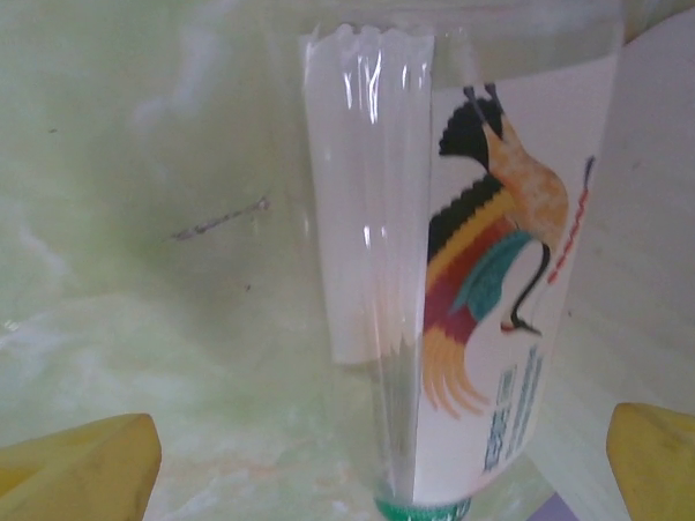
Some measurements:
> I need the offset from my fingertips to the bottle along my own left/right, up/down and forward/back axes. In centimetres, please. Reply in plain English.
In the tool frame, the bottle is offset from the fingertips by 0.8 cm to the right, 6.4 cm up and 0.4 cm back.
